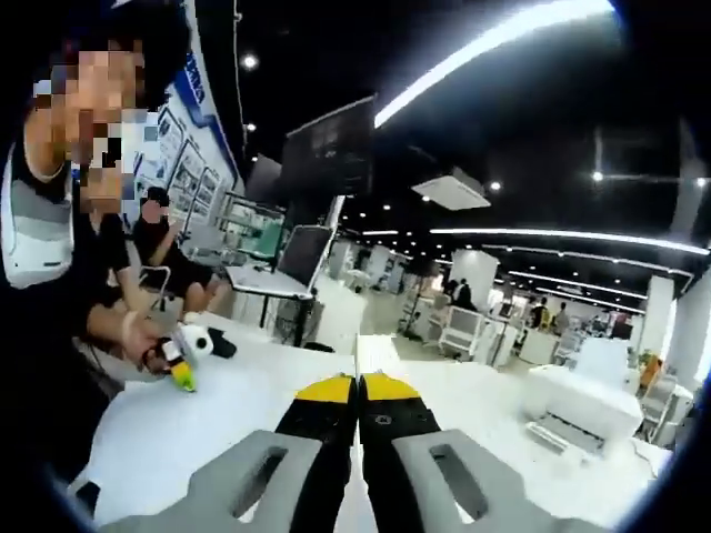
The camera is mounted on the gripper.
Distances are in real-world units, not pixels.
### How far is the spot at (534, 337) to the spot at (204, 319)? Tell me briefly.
Around 577 centimeters, point to point.

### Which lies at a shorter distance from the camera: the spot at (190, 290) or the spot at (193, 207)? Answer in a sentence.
The spot at (190, 290) sits closer.

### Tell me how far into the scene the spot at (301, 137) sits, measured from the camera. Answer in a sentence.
The spot at (301, 137) sits about 92 centimeters away.

